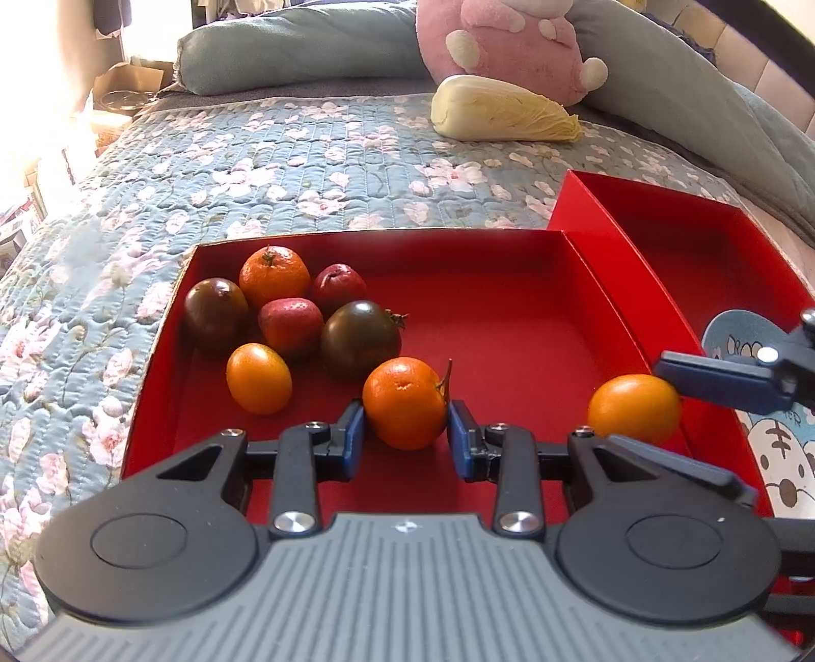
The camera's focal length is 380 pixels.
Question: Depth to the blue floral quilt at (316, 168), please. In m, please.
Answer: Roughly 0.336 meters.

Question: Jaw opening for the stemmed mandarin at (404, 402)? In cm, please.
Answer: Roughly 3.3 centimeters.

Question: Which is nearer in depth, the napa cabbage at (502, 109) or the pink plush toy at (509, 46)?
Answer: The napa cabbage.

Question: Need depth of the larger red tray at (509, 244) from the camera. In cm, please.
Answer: Roughly 23.8 centimeters.

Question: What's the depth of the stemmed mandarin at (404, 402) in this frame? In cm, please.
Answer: Roughly 13.7 centimeters.

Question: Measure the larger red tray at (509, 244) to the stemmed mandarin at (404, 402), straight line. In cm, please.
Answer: Roughly 14.5 centimeters.

